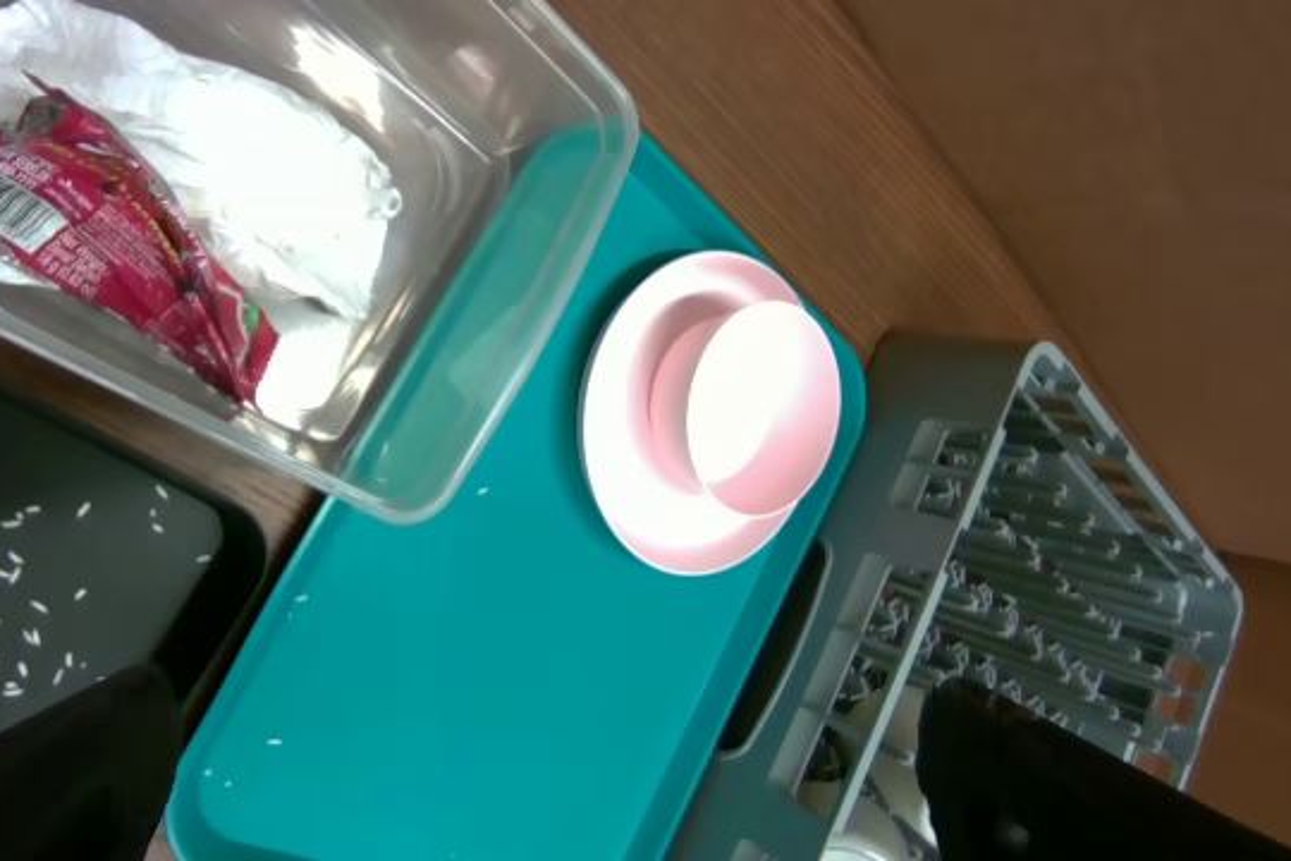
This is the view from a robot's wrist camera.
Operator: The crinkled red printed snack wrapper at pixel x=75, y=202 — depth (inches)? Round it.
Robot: 10 inches
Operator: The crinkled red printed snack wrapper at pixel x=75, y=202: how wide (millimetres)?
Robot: 48 millimetres
